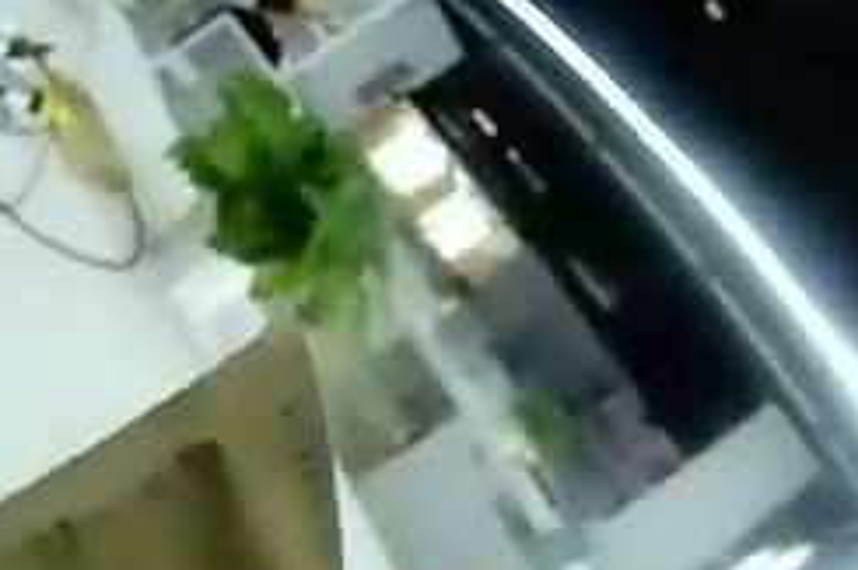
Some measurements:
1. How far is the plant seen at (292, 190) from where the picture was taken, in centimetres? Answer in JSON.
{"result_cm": 90.0}
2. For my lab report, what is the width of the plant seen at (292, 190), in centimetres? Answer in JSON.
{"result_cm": 20.0}
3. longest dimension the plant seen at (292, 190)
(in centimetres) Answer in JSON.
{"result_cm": 30.0}
